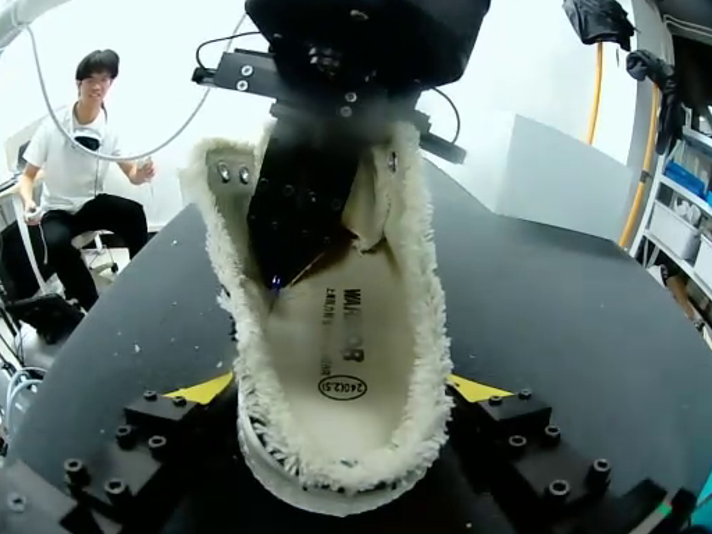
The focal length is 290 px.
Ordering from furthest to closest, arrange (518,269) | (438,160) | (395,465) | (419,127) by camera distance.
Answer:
1. (438,160)
2. (518,269)
3. (419,127)
4. (395,465)

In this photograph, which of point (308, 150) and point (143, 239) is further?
point (143, 239)

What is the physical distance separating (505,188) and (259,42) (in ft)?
4.808

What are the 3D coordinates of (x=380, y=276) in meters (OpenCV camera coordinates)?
(0.012, 0.005, 0.149)

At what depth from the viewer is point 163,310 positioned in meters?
0.152

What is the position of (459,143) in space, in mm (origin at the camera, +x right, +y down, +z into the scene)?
(187, -221, 469)

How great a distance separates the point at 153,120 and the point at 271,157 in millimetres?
1824

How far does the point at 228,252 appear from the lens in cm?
9.8

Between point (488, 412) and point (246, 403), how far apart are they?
0.216ft

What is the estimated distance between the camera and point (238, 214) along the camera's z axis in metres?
0.133

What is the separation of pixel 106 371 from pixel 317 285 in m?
0.128

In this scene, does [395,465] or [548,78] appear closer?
[395,465]

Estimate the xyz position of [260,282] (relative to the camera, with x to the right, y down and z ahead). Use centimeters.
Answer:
(-4.9, 0.8, 14.4)

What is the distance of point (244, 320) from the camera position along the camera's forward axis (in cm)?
8.6

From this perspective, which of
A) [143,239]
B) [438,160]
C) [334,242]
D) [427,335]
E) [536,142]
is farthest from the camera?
[143,239]

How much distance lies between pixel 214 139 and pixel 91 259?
221.6 centimetres

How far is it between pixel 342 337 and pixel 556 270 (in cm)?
25.0

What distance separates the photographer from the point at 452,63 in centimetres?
7.5

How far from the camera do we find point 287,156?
0.125 meters

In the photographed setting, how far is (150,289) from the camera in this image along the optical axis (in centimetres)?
16.6

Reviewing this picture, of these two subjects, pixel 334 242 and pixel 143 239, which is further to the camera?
pixel 143 239

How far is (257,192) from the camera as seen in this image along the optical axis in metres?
0.131

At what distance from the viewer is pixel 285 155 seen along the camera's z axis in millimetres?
124
